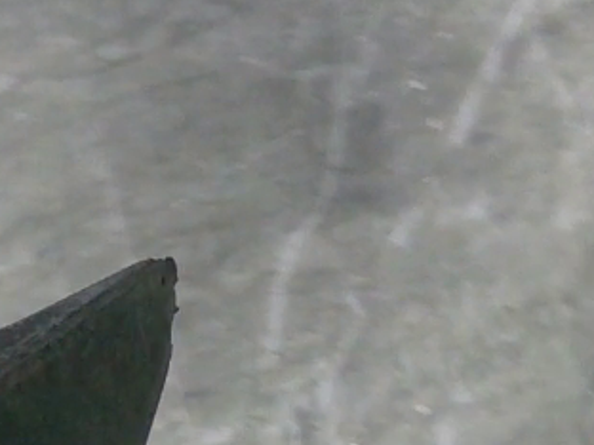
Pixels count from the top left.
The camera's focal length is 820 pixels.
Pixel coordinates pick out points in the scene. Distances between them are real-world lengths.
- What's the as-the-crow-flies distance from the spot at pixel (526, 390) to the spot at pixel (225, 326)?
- 114 mm
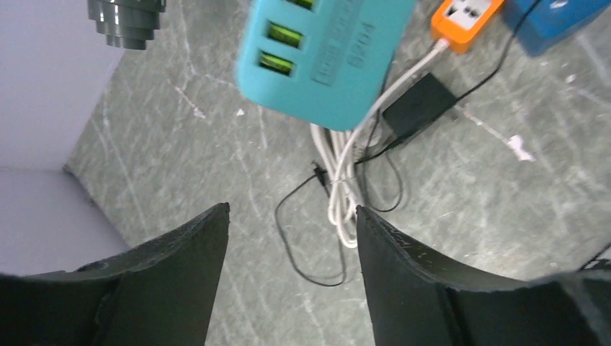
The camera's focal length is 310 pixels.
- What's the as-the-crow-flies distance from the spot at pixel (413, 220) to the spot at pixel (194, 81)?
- 389 mm
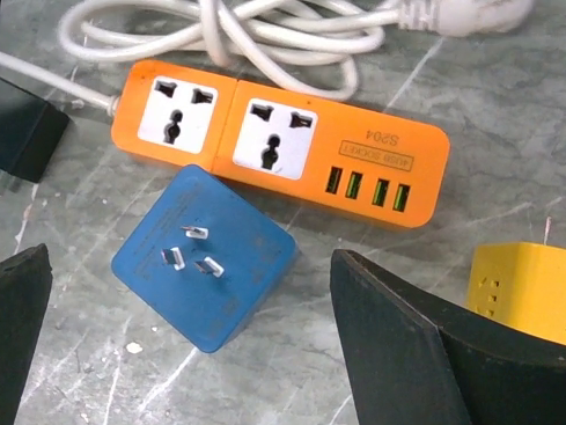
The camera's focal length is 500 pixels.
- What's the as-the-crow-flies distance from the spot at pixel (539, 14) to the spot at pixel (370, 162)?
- 128 mm
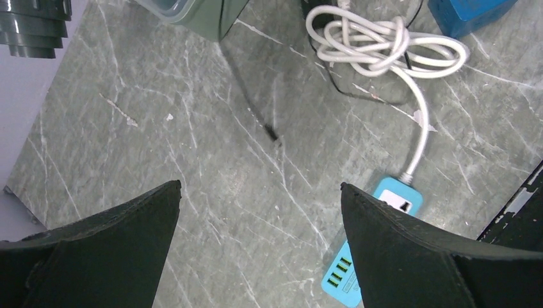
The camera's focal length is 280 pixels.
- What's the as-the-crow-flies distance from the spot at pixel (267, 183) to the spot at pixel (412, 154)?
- 190 mm
